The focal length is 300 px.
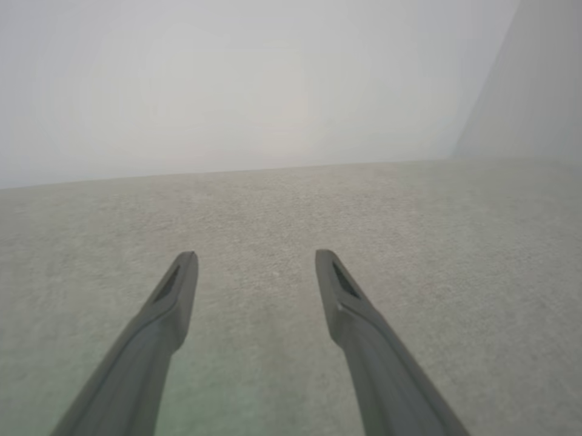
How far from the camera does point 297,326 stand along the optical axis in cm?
16.8

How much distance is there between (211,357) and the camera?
0.148 meters

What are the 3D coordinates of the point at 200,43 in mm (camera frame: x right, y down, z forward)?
(-120, -232, 370)

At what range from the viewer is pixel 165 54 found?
36.2 centimetres

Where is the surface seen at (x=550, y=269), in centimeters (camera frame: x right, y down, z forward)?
(19.2, 3.9, 23.2)

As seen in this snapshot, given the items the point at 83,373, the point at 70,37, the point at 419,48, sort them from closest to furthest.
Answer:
the point at 83,373 < the point at 70,37 < the point at 419,48

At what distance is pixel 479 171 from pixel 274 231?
28.2 cm

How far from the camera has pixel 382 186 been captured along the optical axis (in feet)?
1.038

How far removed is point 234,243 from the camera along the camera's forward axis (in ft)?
0.718

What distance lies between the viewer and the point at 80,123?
367mm

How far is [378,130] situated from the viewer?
0.563 m

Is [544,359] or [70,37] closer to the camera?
[544,359]

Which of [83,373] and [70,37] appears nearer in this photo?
[83,373]

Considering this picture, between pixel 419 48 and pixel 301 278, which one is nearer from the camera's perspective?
pixel 301 278

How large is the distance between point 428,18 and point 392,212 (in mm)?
392

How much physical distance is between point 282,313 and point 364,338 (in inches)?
4.31

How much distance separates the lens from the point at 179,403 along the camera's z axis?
5.10 inches

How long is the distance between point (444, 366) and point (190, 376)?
0.428ft

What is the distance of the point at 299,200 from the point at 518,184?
0.261 metres

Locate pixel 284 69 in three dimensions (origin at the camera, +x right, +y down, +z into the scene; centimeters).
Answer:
(-1.0, -22.2, 43.2)

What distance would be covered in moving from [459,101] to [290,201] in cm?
51.0

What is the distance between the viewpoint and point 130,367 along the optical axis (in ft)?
0.191

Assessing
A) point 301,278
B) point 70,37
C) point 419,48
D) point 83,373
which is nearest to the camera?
point 83,373
